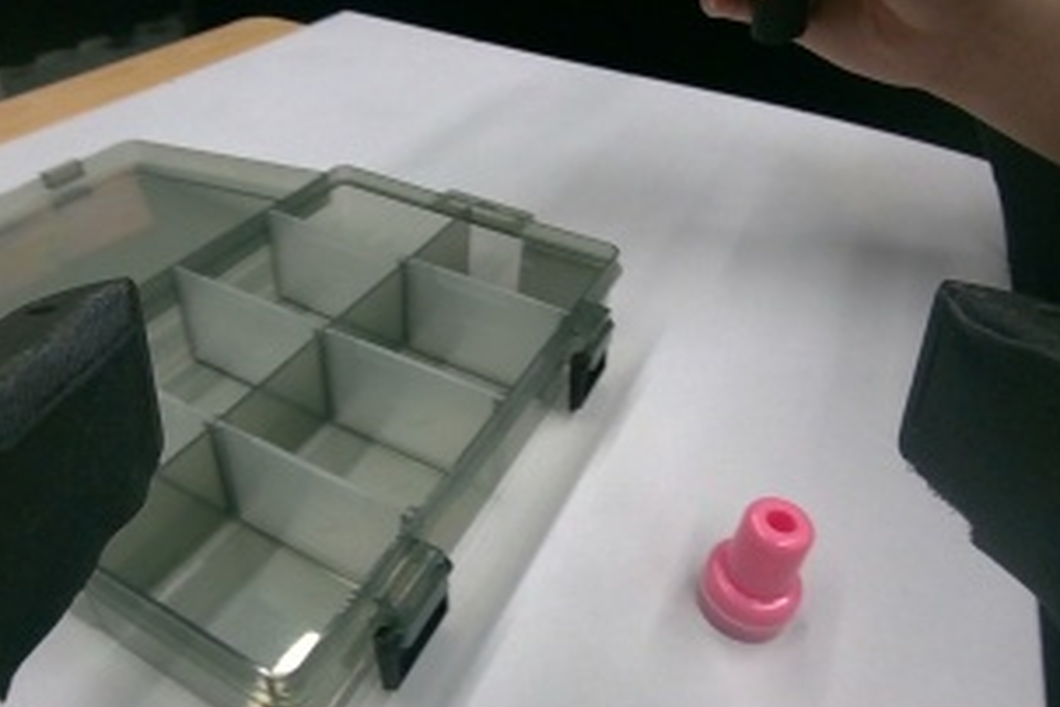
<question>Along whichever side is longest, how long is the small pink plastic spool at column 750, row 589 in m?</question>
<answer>0.040 m, roughly.</answer>
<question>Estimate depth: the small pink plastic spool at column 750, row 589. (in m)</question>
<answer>Its depth is about 0.199 m.</answer>
